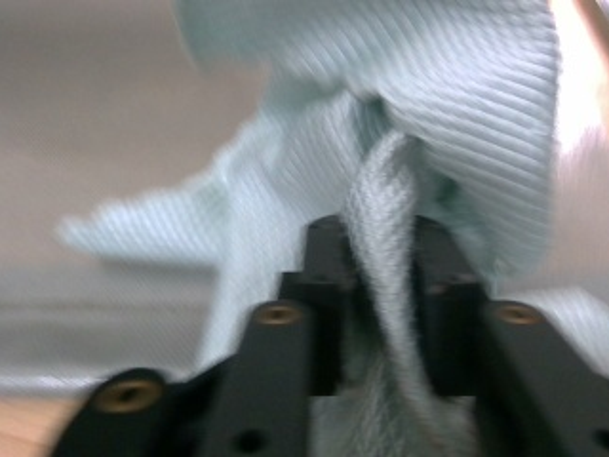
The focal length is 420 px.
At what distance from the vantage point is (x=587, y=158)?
14.5 centimetres

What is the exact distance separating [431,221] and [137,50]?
0.605 feet

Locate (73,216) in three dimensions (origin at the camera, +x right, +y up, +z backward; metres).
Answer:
(-0.083, 0.005, -0.157)

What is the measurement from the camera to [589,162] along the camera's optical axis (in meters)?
0.143

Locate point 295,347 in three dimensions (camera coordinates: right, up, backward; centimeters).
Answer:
(-0.1, -1.8, -6.2)

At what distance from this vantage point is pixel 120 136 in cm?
17.8

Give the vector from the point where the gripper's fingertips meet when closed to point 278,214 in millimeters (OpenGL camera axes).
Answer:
(-26, 11, -8)

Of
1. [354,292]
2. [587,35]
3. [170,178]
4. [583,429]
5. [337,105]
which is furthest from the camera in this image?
[587,35]

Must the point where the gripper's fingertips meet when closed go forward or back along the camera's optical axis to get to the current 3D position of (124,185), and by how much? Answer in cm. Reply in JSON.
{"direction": "forward", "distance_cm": 5.2}

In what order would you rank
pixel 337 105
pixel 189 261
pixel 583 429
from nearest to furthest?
pixel 583 429 → pixel 337 105 → pixel 189 261

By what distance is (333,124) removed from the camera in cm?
10.0

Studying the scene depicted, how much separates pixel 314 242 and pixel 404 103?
36 mm

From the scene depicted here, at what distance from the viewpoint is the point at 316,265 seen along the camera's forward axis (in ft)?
0.266

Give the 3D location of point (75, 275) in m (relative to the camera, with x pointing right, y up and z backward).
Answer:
(-0.075, -0.015, -0.142)

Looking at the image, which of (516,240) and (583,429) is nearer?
(583,429)

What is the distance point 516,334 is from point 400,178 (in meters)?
0.040

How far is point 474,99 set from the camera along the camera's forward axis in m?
0.082

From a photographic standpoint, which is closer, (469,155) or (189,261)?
(469,155)

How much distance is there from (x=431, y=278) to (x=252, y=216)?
65 mm

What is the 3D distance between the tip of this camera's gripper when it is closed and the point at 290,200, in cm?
2.8

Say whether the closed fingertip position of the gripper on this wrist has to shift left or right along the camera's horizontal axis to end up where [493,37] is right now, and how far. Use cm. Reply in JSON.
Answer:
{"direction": "right", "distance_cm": 2.2}

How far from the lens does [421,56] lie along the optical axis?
89mm

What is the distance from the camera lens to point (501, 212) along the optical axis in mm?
88

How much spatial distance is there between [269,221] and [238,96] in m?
0.089

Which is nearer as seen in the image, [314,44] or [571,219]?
[314,44]

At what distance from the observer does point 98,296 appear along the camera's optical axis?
12.5 centimetres

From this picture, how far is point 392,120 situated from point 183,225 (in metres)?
0.071
